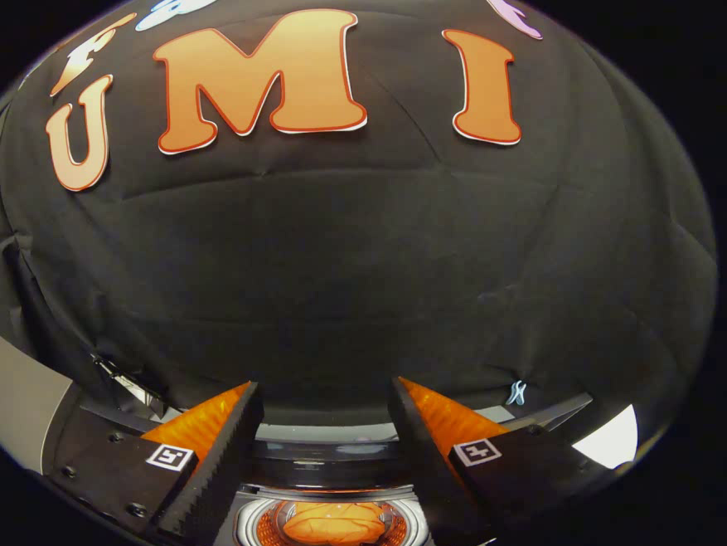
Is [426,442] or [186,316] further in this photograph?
[186,316]

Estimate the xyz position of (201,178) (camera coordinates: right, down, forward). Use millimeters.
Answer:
(-289, -201, 392)

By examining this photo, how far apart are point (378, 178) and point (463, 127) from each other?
0.216 metres

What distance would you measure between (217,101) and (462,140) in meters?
0.453

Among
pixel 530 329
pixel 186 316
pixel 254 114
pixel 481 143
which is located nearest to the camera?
pixel 254 114

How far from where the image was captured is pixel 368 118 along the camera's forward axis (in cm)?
38.3

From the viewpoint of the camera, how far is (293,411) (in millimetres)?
828

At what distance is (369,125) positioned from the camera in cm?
39.1

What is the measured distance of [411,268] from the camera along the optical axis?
1.829ft

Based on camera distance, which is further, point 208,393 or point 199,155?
point 208,393

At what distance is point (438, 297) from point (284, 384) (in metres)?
0.547

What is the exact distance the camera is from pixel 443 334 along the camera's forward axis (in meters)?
0.688

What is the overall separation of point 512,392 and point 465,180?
110.3 centimetres

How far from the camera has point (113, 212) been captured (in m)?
0.379

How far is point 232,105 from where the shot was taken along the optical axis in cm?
32.5

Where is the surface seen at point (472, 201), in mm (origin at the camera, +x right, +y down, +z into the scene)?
(226, -164, 492)

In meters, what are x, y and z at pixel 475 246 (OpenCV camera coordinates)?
(0.247, -0.067, 0.548)

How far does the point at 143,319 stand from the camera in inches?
22.16

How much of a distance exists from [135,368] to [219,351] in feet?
1.760

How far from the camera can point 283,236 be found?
48.2cm

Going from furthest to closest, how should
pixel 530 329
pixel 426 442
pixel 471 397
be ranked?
pixel 471 397, pixel 530 329, pixel 426 442

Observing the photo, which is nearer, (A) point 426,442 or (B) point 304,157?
(A) point 426,442

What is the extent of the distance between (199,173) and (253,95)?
19.2 centimetres
